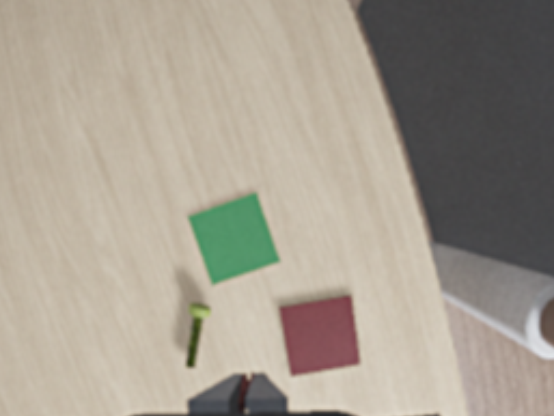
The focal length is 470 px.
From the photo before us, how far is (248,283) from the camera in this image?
1.535ft

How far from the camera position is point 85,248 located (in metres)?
0.47

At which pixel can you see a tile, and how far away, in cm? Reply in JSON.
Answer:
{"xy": [233, 238], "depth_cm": 46.5}

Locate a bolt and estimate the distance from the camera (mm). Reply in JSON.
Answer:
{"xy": [195, 330], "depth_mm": 452}

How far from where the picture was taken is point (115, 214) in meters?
0.47

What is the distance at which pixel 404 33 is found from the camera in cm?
97.9

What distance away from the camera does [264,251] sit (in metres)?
0.47

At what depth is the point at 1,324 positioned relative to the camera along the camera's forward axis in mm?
465
